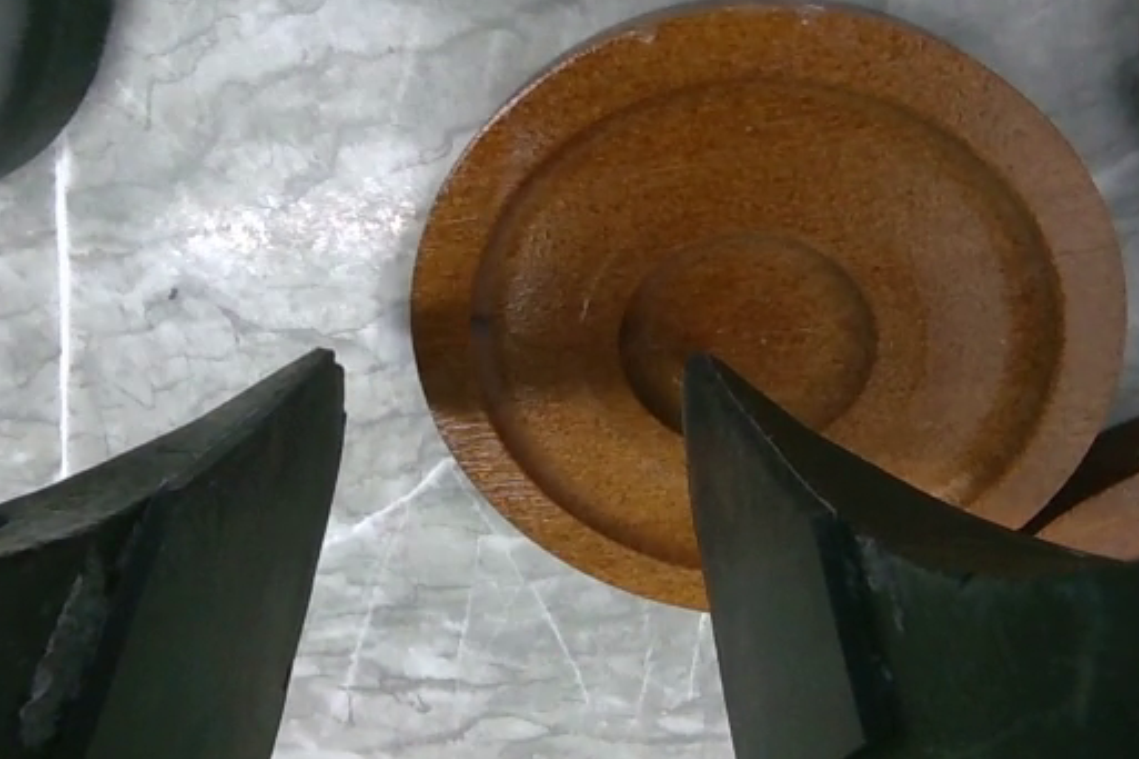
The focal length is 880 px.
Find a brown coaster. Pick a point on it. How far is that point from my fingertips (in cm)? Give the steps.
Where the fingertips would meet: pixel (509, 371), depth ≈ 14.9 cm
Brown coaster: pixel (793, 189), depth ≈ 12.9 cm
Ahead = object depth - fingertip depth = 12.9 - 14.9 = -2.0 cm
Right of the fingertips ≈ 4.3 cm
Down from the fingertips ≈ -2.9 cm
Total distance = √(ahead² + right² + down²) = √((-2.0)² + 4.3² + (-2.9)²) = 5.6 cm
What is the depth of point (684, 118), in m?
0.128
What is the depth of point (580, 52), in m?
0.125
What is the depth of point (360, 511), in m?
0.183
